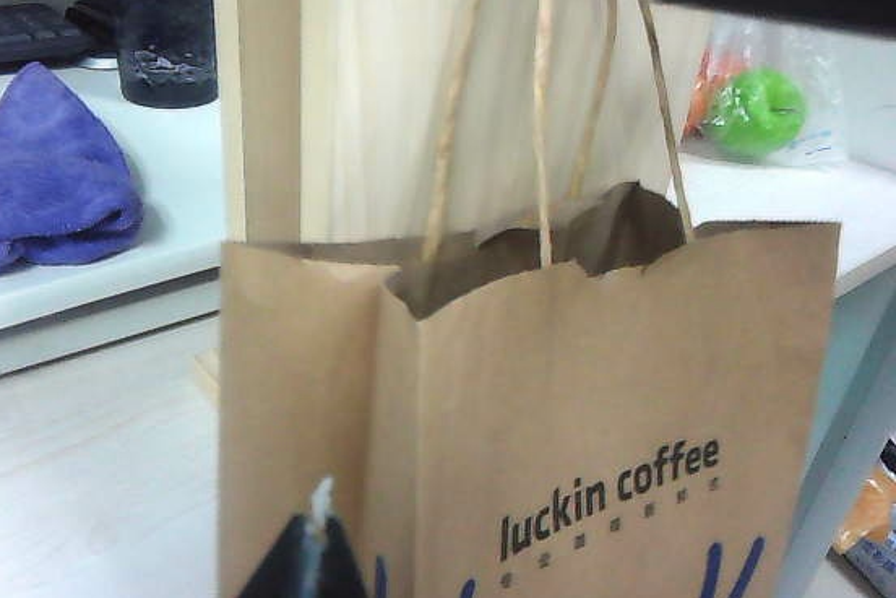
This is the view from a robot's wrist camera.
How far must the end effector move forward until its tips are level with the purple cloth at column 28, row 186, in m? About 0.251 metres.
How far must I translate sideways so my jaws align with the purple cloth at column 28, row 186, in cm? Left: 16.3 centimetres.
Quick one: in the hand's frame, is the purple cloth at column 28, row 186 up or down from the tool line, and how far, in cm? Down: 6.5 centimetres.
